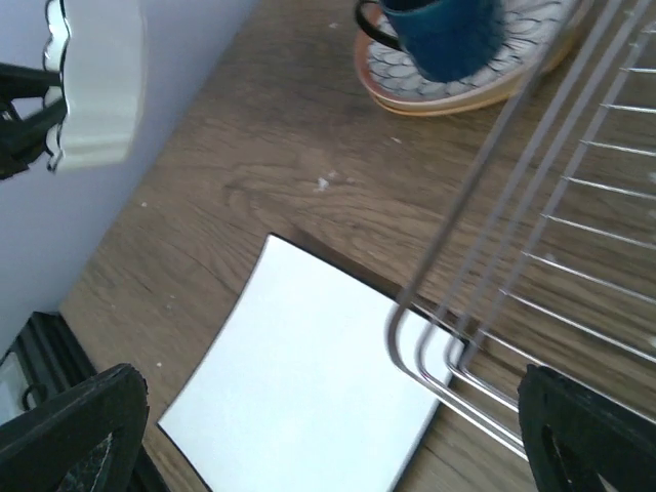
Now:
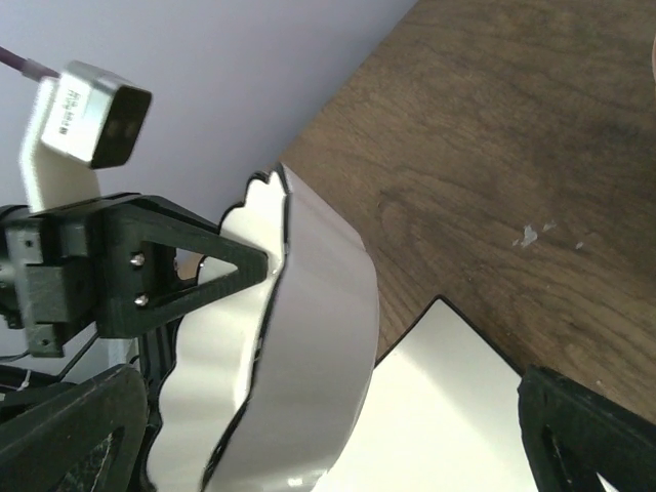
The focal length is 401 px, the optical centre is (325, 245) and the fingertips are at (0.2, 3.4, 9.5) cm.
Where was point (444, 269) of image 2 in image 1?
[276, 222]
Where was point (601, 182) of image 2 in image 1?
[355, 141]
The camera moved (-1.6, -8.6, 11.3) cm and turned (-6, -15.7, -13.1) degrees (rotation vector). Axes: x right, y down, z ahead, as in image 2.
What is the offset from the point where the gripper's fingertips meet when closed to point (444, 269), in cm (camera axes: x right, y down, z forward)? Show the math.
In image 1: (276, 222)
Lens distortion: small
Without the rotation = (276, 222) rotated by (6, 15.7, 13.1) degrees = (397, 181)
Shift in y = 181 − 269 = -88 px
Pixels from centre = 181 − 245 = -64 px
Depth = (focal length × move down − pixels from centre × move ahead) / shift = (401 × (-8.6) − (-64) × 11.3) / (-88) = (-3448.6 − (-723.2)) / (-88) = -2725.4 / (-88) = 31.0 cm
Right of the camera = (x − centre x) × depth / focal length = (444 − 325) × 31.0 / 401 = 9.2 cm
Down from the camera = (y − centre y) × depth / focal length = (269 − 245) × 31.0 / 401 = 1.9 cm
Offset = (right, down, depth) − fingertips = (9.2, 1.9, 31.0) − (0.2, 3.4, 9.5) = (9.0, -1.5, 21.5) cm
If I closed now, would that point be between the fingertips? no
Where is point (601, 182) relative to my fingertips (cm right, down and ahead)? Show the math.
In image 1: (355, 141)
Lens distortion: small
Without the rotation = (355, 141) rotated by (6, 15.7, 13.1) degrees = (504, 110)
Shift in x = 504 − 601 = -97 px
Pixels from centre = 504 − 325 = 179 px
Depth = (focal length × move right − pixels from centre × move ahead) / shift = (401 × (-1.6) − 179 × 11.3) / (-97) = (-641.6 − 2022.7) / (-97) = -2664.3 / (-97) = 27.5 cm
Right of the camera ≈ 19.2 cm
Down from the camera ≈ -4.4 cm
Offset = (right, down, depth) − fingertips = (19.2, -4.4, 27.5) − (0.2, 3.4, 9.5) = (19.0, -7.8, 18.0) cm
If I closed now, would that point be between the fingertips? no
